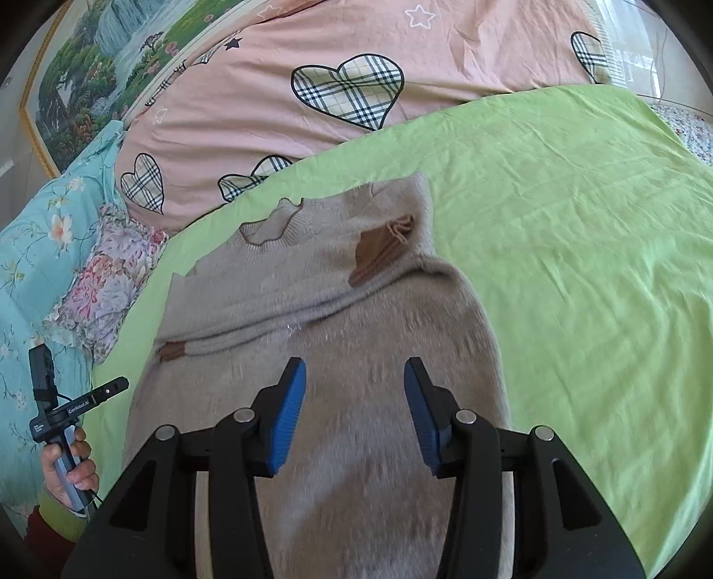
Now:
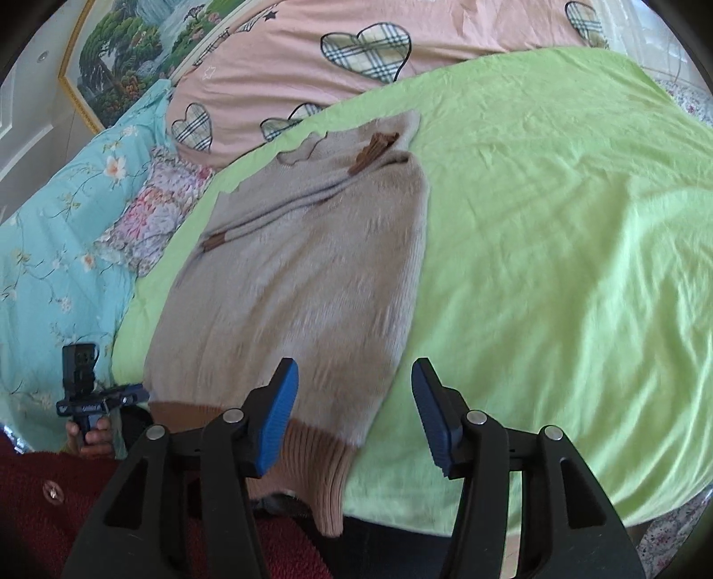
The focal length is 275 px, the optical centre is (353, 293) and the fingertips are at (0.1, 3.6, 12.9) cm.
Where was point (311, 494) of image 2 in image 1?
out of view
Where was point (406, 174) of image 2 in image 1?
[455, 311]
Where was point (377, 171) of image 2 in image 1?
[397, 287]
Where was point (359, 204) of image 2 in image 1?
[381, 351]
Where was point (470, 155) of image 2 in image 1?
[531, 269]
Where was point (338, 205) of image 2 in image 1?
[342, 339]
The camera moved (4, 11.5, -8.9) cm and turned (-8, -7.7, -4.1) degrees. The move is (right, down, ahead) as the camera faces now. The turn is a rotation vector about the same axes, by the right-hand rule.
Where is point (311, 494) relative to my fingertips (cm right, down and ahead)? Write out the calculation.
In image 1: out of view, so can't triangulate
Estimated depth ≈ 11.9 cm
Right of the camera ≈ -2.3 cm
Down from the camera ≈ 11.0 cm
From the fingertips = (right, down, depth) − fingertips = (-2.3, 11.0, 11.9) − (0.1, 3.6, 12.9) = (-2.4, 7.4, -1.0) cm
Between the fingers? no
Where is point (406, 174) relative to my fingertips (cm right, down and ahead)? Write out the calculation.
In image 1: (455, 311)
Lens distortion: too large to triangulate
Estimated depth ≈ 25.6 cm
Right of the camera ≈ 5.3 cm
Down from the camera ≈ -12.0 cm
From the fingertips = (right, down, depth) − fingertips = (5.3, -12.0, 25.6) − (0.1, 3.6, 12.9) = (5.2, -15.6, 12.7) cm
Between the fingers? no
